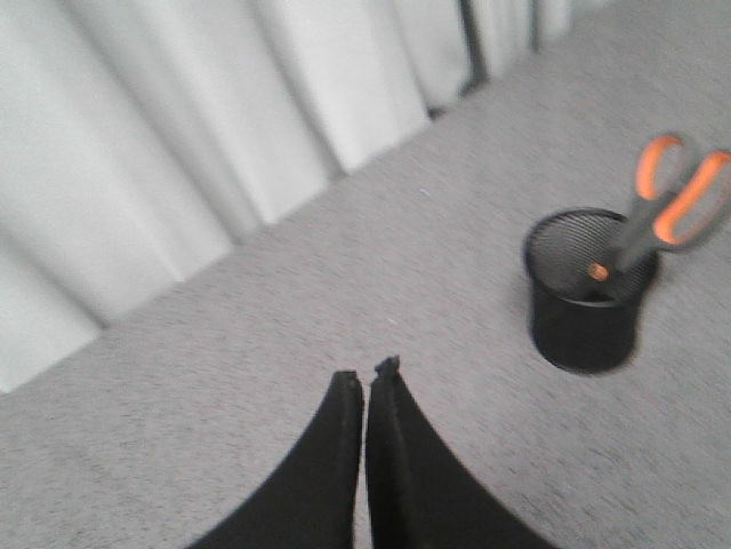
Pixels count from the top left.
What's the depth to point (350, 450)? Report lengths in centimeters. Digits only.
8.3

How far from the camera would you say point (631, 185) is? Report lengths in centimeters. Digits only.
56.3

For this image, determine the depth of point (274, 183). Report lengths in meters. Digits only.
0.599

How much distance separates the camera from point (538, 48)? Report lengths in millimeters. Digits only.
750

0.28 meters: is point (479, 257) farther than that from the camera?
Yes

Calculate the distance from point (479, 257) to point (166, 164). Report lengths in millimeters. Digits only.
304

